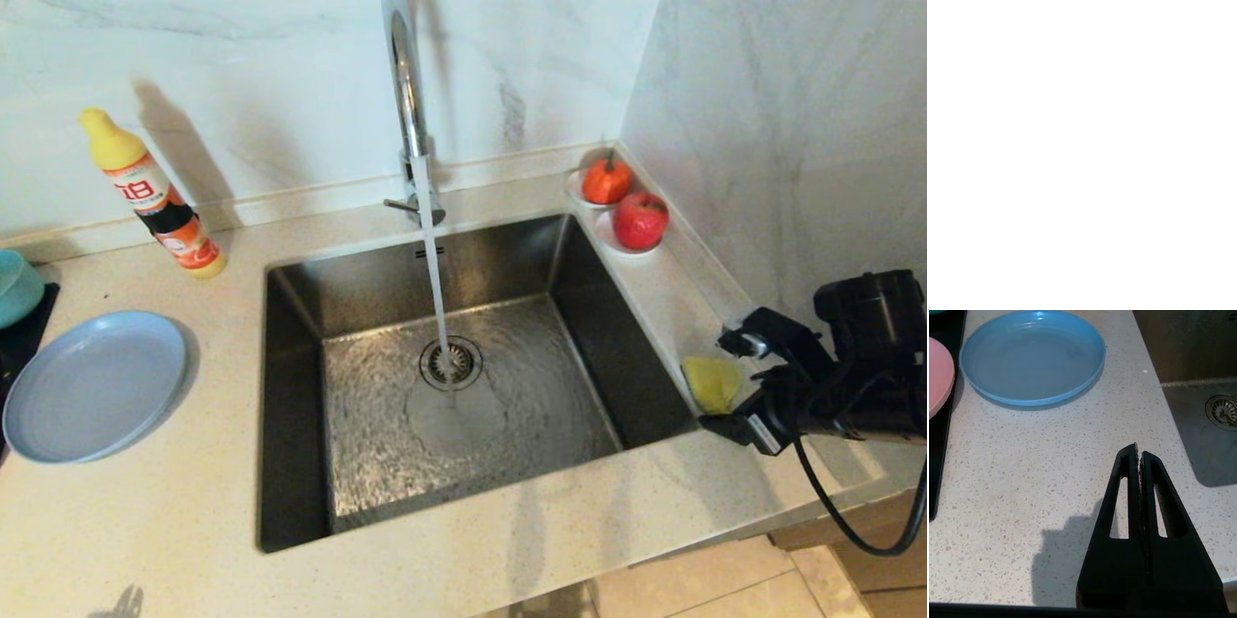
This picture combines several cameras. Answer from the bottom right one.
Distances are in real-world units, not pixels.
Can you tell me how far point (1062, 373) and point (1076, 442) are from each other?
0.401 ft

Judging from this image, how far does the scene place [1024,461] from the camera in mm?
319

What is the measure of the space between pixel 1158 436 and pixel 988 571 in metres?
0.236

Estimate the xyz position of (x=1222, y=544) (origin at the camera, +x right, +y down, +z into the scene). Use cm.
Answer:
(13.9, 8.1, 26.3)

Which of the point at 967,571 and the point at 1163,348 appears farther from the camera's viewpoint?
the point at 1163,348

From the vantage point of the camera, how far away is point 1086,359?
40.6cm

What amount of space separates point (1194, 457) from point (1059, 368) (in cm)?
35.4

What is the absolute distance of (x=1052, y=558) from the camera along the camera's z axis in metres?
0.263

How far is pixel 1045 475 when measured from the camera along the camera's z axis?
30.9 cm

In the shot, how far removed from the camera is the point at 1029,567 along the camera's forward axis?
0.260m

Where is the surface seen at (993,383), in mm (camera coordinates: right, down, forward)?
(-116, -107, 381)

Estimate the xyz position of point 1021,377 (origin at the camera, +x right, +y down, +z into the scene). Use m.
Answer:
(-0.083, -0.119, 0.392)

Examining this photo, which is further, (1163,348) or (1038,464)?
(1163,348)

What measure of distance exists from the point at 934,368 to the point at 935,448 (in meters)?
0.117

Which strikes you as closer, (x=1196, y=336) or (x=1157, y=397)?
(x=1157, y=397)

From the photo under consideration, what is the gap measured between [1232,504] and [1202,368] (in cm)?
47.0

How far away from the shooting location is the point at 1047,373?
39.7 cm

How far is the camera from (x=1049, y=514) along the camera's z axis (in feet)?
0.936

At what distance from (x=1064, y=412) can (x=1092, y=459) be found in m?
0.080

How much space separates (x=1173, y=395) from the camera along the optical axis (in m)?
0.672

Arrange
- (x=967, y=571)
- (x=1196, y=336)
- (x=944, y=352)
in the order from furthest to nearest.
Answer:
1. (x=1196, y=336)
2. (x=944, y=352)
3. (x=967, y=571)

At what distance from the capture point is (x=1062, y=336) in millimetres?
439

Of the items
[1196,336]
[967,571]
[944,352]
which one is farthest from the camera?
[1196,336]
